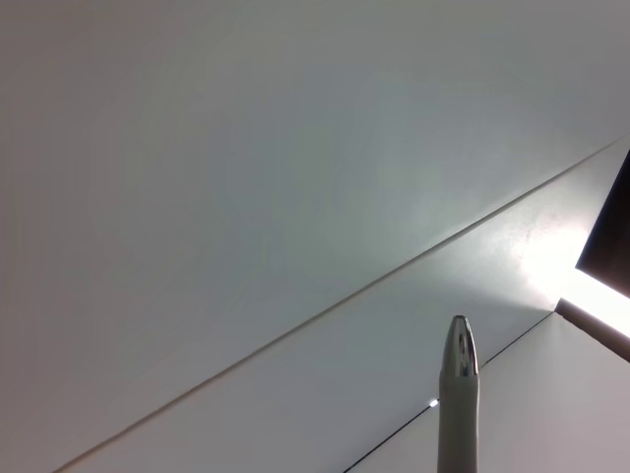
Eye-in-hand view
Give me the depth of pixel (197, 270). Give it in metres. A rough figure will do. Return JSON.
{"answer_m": 0.44}
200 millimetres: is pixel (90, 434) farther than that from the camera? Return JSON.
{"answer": true}
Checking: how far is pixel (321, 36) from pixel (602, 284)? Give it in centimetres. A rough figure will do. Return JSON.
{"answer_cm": 287}
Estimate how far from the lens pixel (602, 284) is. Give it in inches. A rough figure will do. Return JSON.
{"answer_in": 113}
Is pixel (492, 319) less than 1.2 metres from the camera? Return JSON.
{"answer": true}
